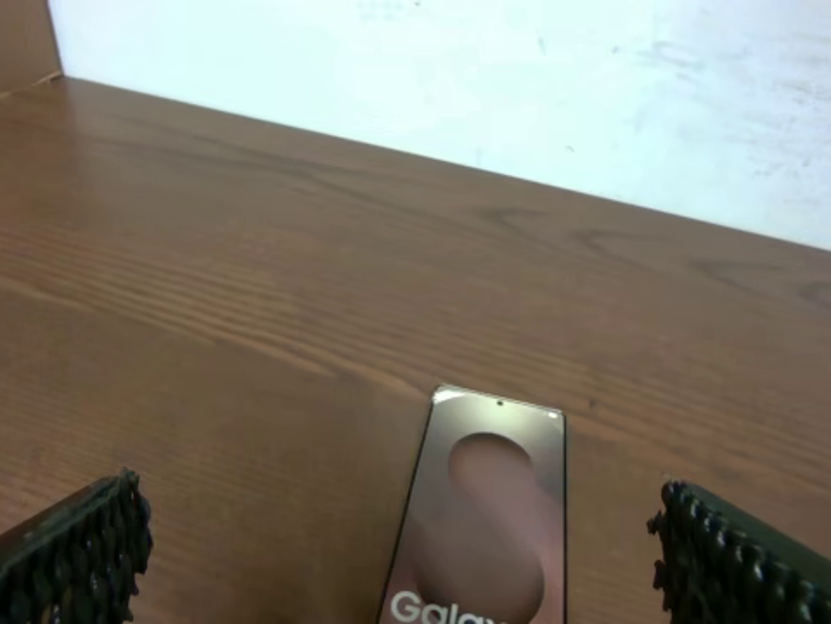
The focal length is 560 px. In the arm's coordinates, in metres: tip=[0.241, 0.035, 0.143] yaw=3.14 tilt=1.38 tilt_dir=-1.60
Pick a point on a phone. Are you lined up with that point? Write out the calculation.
Phone: at (476, 572)
Going straight down, the gripper lands: below the picture
Offset right in the picture: about 0.052 m
Offset up in the picture: about 0.074 m
Picture right, in the arm's axes = (cos(yaw), sin(yaw)) = (cos(3.14), sin(3.14)) = (-1.000, 0.002)
Picture up, in the arm's axes = (-sin(yaw), cos(yaw)) = (-0.002, -1.000)
Move = offset right * picture right + offset up * picture up = 0.052 * (-1.000, 0.002) + 0.074 * (-0.002, -1.000) = (-0.052, -0.074) m
Target = tip + move = (0.241, 0.035) + (-0.052, -0.074) = (0.189, -0.039) m
Distance to move = sqrt((-0.052)^2 + (-0.074)^2) = 0.090 m
Lined up (within 0.02 m)? 0.090 >= 0.02, so no
